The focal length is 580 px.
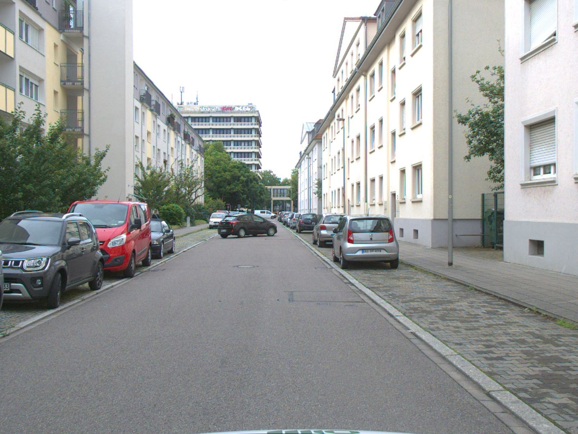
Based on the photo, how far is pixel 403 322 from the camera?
8.39 m

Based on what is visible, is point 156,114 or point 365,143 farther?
point 156,114

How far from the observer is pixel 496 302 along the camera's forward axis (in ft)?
32.8

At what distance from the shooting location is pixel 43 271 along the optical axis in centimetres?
984

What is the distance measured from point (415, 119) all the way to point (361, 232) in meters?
11.2

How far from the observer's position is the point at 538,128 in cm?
1466

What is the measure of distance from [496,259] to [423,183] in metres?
7.23

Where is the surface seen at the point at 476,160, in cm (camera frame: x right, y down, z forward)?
(727, -209, 2266)

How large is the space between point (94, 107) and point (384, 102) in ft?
59.1

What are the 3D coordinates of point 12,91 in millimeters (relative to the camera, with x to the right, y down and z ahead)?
(-14098, -6081, 29533)

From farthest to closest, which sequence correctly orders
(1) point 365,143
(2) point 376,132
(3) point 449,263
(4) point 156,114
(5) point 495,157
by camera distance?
(4) point 156,114, (1) point 365,143, (2) point 376,132, (5) point 495,157, (3) point 449,263

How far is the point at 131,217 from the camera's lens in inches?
617

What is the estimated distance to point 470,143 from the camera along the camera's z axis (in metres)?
19.1

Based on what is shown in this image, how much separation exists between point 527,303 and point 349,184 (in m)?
34.5

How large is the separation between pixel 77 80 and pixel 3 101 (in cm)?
1169

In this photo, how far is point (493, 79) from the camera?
2264 centimetres

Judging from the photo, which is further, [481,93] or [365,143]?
[365,143]

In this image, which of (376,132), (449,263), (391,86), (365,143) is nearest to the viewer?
(449,263)

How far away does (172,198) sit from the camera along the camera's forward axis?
59.1 m

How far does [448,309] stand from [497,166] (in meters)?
14.4

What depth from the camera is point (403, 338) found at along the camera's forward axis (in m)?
7.27

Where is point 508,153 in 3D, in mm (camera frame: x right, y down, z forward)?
(6036, -1649, 16077)

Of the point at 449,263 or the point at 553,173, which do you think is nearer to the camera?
the point at 553,173
